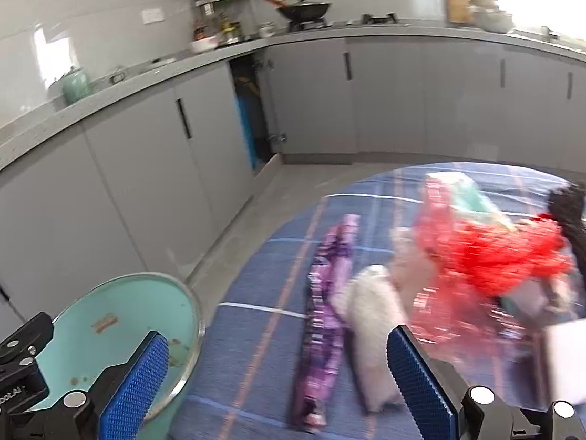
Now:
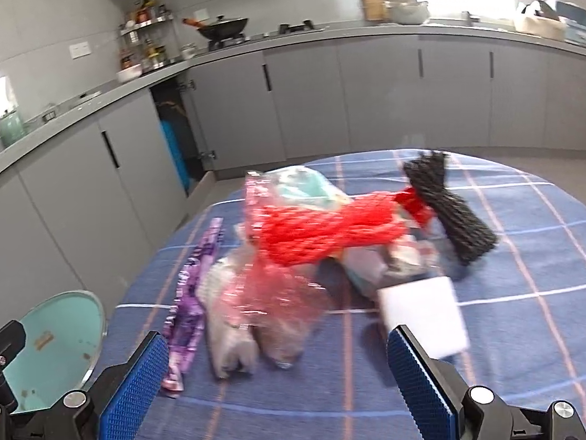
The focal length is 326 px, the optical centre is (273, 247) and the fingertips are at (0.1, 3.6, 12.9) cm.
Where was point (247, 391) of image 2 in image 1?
[400, 427]
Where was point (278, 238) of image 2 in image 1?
[478, 262]
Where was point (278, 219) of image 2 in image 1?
[483, 239]
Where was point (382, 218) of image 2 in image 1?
[555, 251]
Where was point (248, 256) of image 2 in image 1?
[422, 272]
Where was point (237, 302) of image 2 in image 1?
[421, 330]
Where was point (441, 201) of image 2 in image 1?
[581, 236]
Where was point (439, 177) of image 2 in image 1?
[579, 210]
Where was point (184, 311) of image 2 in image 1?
[320, 323]
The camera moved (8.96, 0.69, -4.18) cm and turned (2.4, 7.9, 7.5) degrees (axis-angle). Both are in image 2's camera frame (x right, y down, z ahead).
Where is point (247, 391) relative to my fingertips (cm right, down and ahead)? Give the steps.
Match in image 1: (400, 427)
Lens distortion: too large to triangulate
Estimated depth ≈ 21.7 cm
Right of the camera ≈ -1.9 cm
Down from the camera ≈ 10.4 cm
From the fingertips = (right, down, depth) - fingertips = (-1.9, 10.4, 21.7) - (0.1, 3.6, 12.9) = (-2.0, 6.8, 8.8) cm
If I closed now, would that point be between the fingertips? no
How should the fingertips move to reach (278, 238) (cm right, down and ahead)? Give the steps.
Match in image 1: (478, 262)
Lens distortion: too large to triangulate
Estimated depth ≈ 21.0 cm
Right of the camera = (x - centre x) · depth / focal length = (278 - 273) · 21.0 / 326 = 0.3 cm
Down from the camera = (y - centre y) · depth / focal length = (238 - 247) · 21.0 / 326 = -0.6 cm
From the fingertips = (right, down, depth) - fingertips = (0.3, -0.6, 21.0) - (0.1, 3.6, 12.9) = (0.2, -4.2, 8.1) cm
If I closed now, would that point be between the fingertips? no
